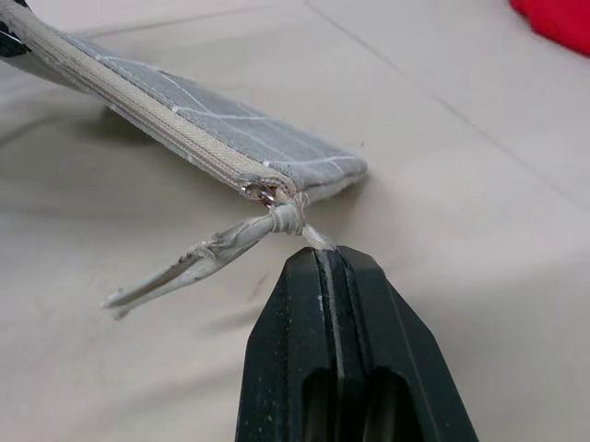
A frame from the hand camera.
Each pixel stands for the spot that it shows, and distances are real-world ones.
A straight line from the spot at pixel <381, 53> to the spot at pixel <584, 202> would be 18.8cm long.
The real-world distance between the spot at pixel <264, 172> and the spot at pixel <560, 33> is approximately 36.1cm.
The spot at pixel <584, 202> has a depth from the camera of 20.3cm.
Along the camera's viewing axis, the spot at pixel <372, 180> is 21.2cm out.
